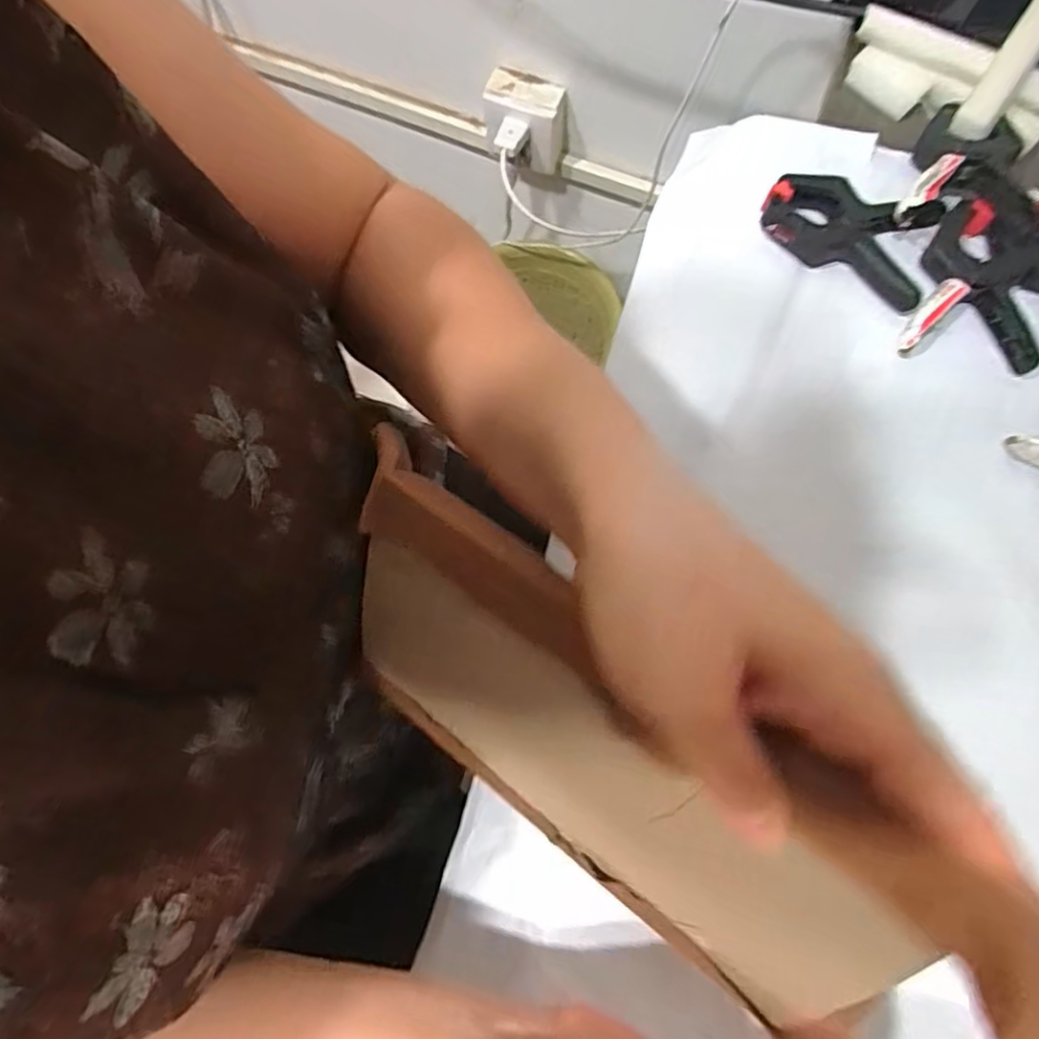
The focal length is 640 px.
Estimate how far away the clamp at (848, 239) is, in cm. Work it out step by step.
Opposite edges: (774, 183), (934, 225)
True size ≈ 10.1 cm
Size in the image = √((934 − 774)² + (225 − 183)²) = 165 px
Depth = focal length × true size ÷ size in the image = 640 × 10.1 ÷ 165 = 39.2 cm
